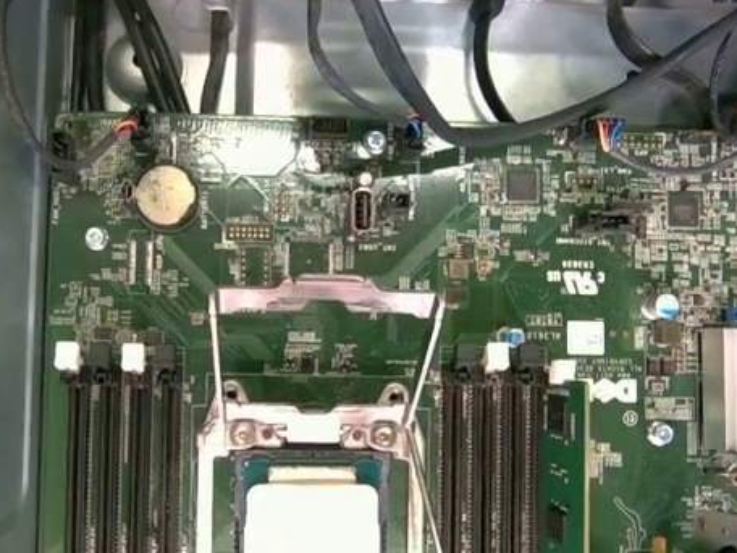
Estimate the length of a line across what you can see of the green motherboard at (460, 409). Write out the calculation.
Physical size ≈ 22.6 cm
Edges: (45, 398), (723, 417)
Apparent size = sqrt((723 - 45)^2 + (417 - 398)^2) = 678 px
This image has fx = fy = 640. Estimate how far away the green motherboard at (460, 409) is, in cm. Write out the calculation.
Distance from the camera = focal length * physical size / apparent size = 640 * 22.6 / 678 = 21.3 cm
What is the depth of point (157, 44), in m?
0.230
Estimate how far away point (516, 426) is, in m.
0.214
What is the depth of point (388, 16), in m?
0.238
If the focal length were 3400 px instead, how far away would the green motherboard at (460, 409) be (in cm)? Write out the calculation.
Distance from the camera = focal length * physical size / apparent size = 3400 * 22.6 / 678 = 113.3 cm
